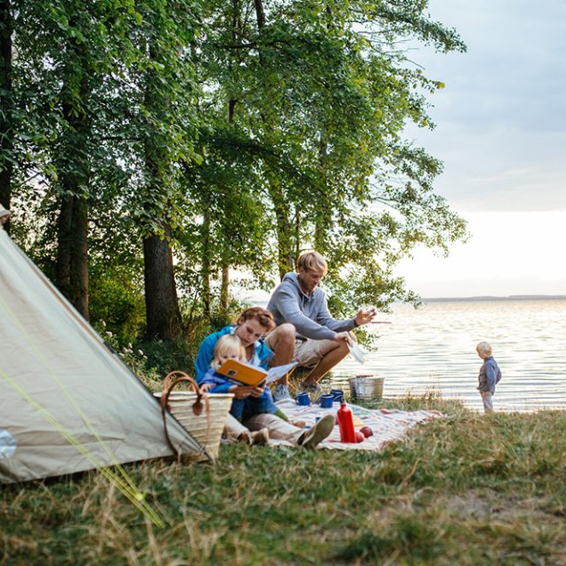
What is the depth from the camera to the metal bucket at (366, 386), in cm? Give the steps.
Edges: (349, 387), (384, 387)
Actual size across the view ~ 36.5 cm
Apparent size = 384 - 349 = 35 px
Focal length ~ 670 px
Distance from the camera = focal length * actual size / apparent size = 670 * 36.5 / 35 = 698.7 cm
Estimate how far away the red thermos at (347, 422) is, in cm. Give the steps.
Edges: (342, 403), (349, 443)
Actual size across the view ~ 27.2 cm
Apparent size = sqrt((349 - 342)**2 + (443 - 403)**2) = 41 px
Distance from the camera = focal length * actual size / apparent size = 670 * 27.2 / 41 = 444.5 cm
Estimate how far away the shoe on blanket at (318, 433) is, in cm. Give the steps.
Edges: (299, 445), (334, 416)
Actual size across the view ~ 28.1 cm
Apparent size = sqrt((334 - 299)**2 + (445 - 416)**2) = 45 px
Distance from the camera = focal length * actual size / apparent size = 670 * 28.1 / 45 = 418.4 cm
